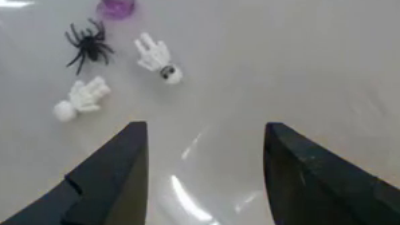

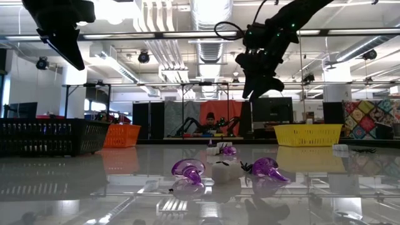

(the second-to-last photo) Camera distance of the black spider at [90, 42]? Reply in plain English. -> That's 26.0 cm.
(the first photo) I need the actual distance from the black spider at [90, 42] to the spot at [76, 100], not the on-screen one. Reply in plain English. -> Straight line: 3.7 cm.
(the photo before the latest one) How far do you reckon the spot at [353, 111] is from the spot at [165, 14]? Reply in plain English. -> They're about 11.7 cm apart.
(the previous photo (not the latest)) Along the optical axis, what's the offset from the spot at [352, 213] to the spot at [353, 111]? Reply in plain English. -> The spot at [353, 111] sits 16.4 cm further back.
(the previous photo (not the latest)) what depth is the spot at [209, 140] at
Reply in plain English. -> 24.6 cm from the camera.
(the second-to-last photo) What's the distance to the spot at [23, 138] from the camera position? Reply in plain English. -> Depth: 26.7 cm.
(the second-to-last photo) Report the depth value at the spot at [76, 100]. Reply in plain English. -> I'd estimate 25.2 cm.
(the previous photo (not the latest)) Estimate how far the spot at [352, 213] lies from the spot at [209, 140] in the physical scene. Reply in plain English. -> Around 17.8 cm, point to point.
